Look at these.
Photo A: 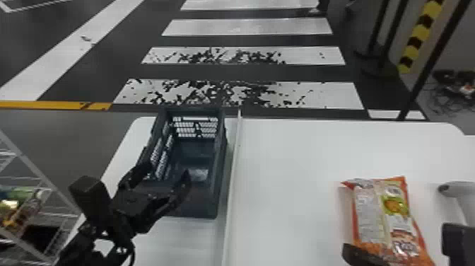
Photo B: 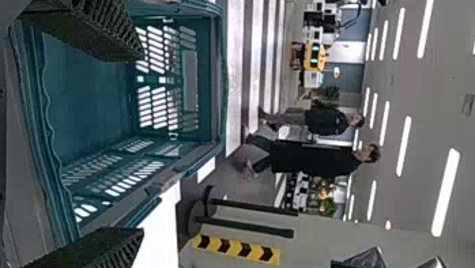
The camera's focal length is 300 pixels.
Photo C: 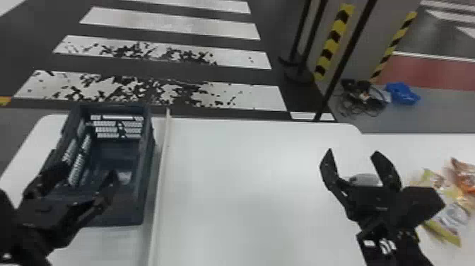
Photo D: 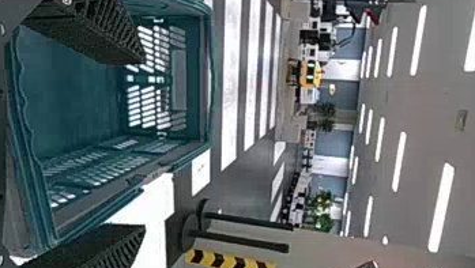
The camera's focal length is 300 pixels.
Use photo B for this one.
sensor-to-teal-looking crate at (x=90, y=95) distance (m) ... 0.40
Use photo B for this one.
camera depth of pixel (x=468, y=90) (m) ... 3.42
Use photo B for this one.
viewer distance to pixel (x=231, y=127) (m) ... 3.44
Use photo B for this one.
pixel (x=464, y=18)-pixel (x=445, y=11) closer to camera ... pixel (x=464, y=18)
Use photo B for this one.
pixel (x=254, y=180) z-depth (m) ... 4.89
